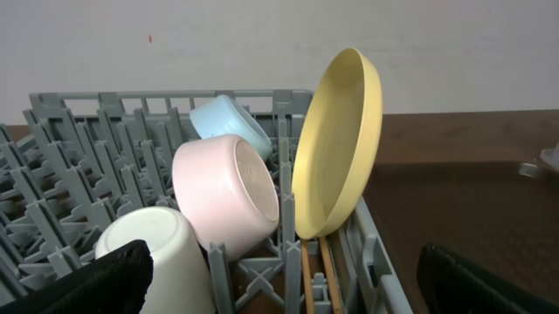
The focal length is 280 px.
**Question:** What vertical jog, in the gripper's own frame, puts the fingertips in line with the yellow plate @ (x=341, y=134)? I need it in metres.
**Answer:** Down: 0.043m

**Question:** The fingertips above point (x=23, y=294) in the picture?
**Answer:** Yes

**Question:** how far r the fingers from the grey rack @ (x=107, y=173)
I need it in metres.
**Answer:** Approximately 0.345m

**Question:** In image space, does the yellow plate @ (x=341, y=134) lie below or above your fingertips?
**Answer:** Above

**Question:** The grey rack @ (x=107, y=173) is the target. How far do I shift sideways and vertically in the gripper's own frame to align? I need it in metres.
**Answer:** Left: 0.222m, then down: 0.104m

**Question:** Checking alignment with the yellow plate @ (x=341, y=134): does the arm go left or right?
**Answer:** Right

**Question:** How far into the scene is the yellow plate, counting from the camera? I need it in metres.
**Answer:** Approximately 0.312m

